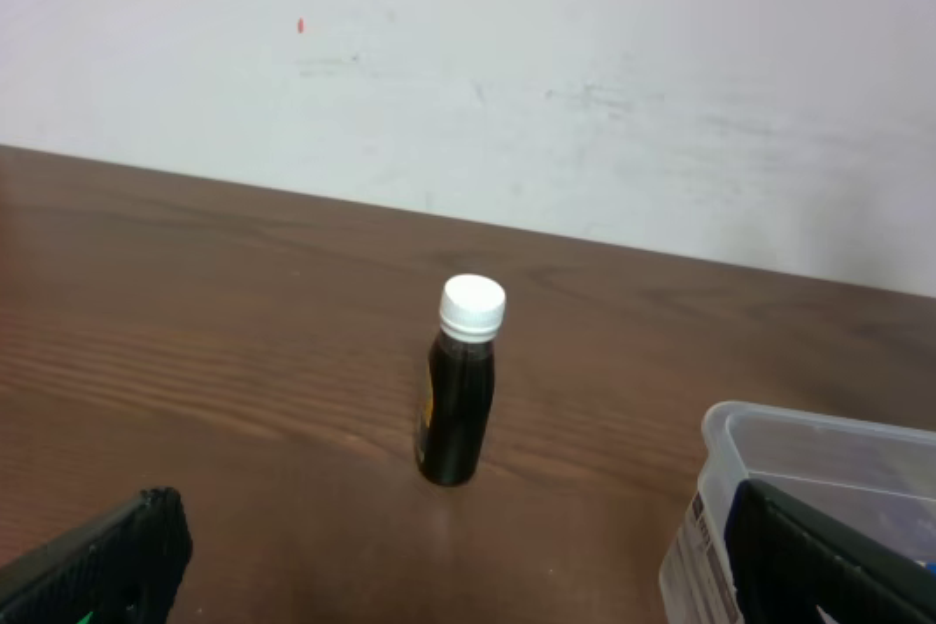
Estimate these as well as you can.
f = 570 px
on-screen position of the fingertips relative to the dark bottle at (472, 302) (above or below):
below
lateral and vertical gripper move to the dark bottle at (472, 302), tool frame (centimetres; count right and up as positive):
1, -4
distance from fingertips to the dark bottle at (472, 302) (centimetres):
17
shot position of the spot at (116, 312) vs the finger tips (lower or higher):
higher
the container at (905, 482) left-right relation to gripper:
right
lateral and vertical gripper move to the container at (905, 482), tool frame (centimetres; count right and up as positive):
20, -10
